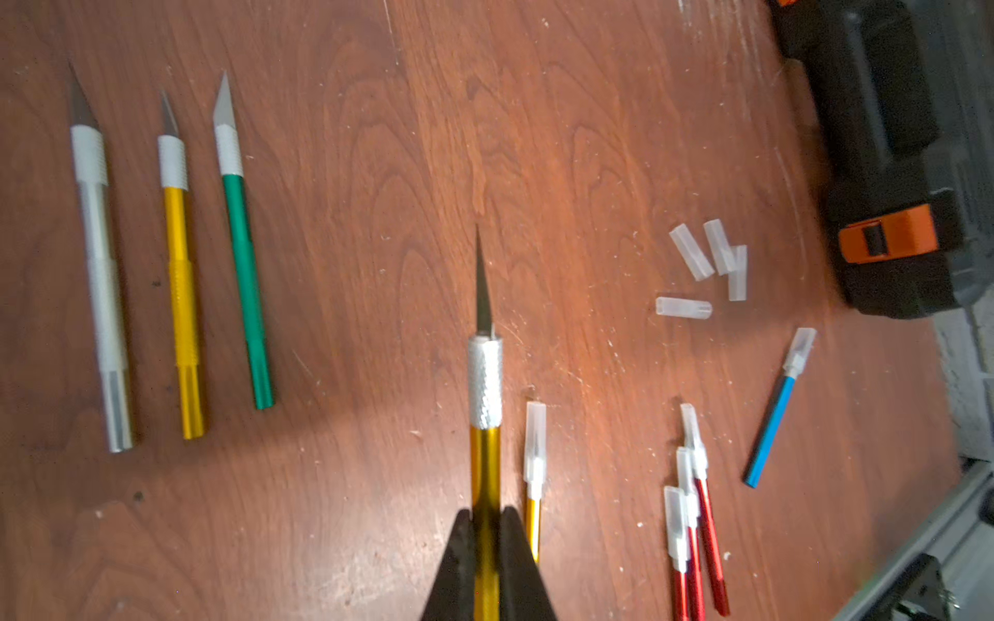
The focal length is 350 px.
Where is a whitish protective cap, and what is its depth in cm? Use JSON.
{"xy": [702, 270], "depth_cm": 25.7}
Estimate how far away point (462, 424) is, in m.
0.187
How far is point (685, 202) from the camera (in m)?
0.268
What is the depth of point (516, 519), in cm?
8.4
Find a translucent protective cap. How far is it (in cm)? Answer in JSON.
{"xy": [536, 462], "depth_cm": 19.0}
